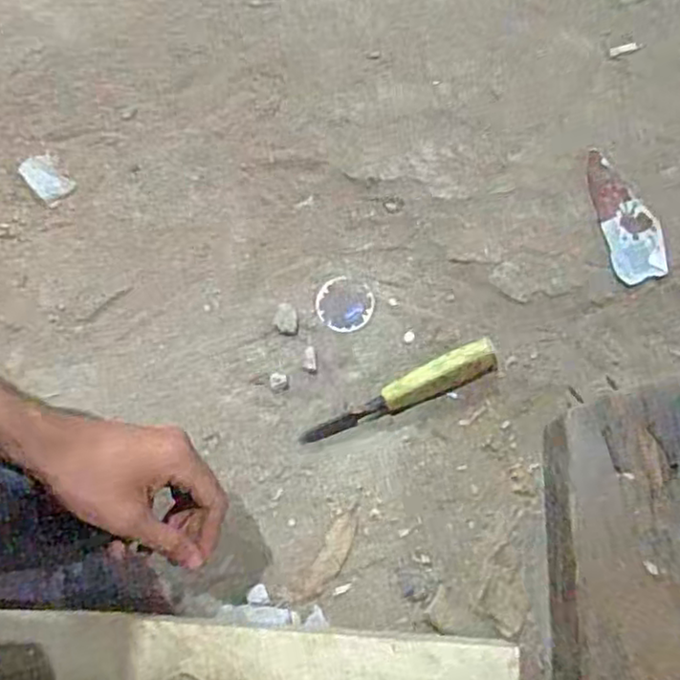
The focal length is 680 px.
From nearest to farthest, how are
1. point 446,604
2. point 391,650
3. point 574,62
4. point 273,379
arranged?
point 391,650 → point 446,604 → point 273,379 → point 574,62

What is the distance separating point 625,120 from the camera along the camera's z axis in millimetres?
672

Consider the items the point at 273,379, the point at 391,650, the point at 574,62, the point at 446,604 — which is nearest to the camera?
the point at 391,650

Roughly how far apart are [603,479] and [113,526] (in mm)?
350

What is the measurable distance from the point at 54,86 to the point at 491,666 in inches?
26.00

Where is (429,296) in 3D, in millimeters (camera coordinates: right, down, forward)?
(84, -41, 634)

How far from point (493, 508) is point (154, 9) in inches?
23.66

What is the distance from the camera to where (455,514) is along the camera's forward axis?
57.2 centimetres

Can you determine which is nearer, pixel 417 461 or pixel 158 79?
pixel 417 461

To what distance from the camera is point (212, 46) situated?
71.3 centimetres

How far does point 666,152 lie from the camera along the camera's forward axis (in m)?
0.661

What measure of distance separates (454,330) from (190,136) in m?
0.327

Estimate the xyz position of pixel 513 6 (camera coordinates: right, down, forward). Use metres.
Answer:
(0.183, -0.352, 0.720)

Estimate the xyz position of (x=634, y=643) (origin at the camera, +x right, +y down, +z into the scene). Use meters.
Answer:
(0.203, 0.209, 0.469)

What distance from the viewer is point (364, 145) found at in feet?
2.187

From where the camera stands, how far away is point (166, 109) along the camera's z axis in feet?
2.272

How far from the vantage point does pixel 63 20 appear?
713 mm

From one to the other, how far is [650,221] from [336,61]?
34.8cm

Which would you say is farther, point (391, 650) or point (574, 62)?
point (574, 62)

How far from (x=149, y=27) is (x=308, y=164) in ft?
0.754

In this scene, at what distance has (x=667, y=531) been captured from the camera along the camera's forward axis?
49.0cm

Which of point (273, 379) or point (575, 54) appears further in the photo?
point (575, 54)

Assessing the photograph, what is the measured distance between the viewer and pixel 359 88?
0.688 m
